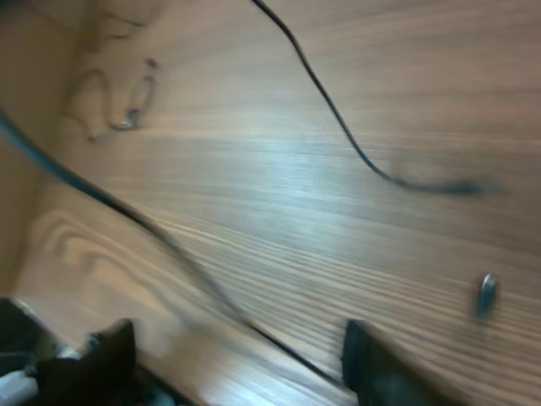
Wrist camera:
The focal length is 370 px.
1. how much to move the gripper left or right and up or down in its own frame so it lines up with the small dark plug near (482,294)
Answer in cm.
The gripper should go 19.8 cm to the right and 12.6 cm down.
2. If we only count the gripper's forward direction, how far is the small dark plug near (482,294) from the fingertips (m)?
0.174 m ahead.
